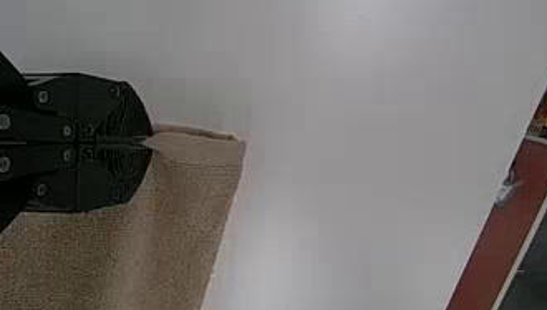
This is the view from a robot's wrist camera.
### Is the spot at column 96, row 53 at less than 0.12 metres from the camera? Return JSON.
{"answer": false}

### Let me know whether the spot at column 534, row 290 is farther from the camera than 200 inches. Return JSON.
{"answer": false}

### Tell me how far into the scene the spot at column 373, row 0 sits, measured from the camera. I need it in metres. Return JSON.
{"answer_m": 0.278}

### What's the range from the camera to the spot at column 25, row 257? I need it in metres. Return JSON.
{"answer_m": 0.207}

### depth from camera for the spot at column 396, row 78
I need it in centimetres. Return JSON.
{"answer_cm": 31.8}

